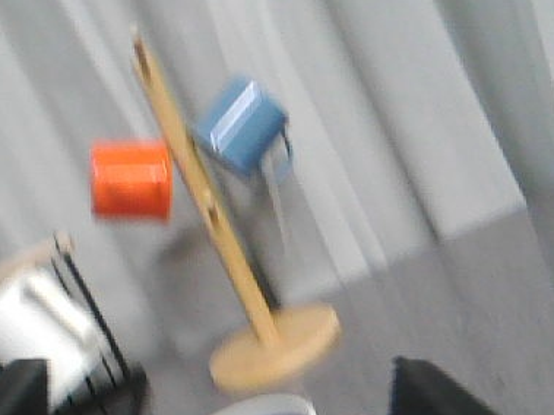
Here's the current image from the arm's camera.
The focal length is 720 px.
Input: Can you tell me whether the point at (404,15) or the point at (401,371) is closer to the camera? Reply in plain English.
Output: Between the point at (404,15) and the point at (401,371), the one more in the foreground is the point at (401,371).
Input: Measure the point at (322,21) to the point at (62,405), straight line. Reply in plain English.
Output: The segment joining the point at (322,21) and the point at (62,405) has a length of 477mm.
Input: Between the point at (439,396) and the point at (62,405), which is nearer the lens? Reply in plain English.
Output: Checking the point at (62,405) against the point at (439,396), the one with less depth is the point at (439,396).
Input: For this image, determine the depth of the point at (256,136). Reply in plain English.
Output: The distance between the lens and the point at (256,136) is 625mm.
Input: depth of the point at (322,21)
Reply in plain English.
Output: The distance from the camera to the point at (322,21) is 718mm.
Input: From this vantage point, how far off is the point at (407,143)? Reply in plain English.
Output: The range from the camera to the point at (407,143) is 747mm.
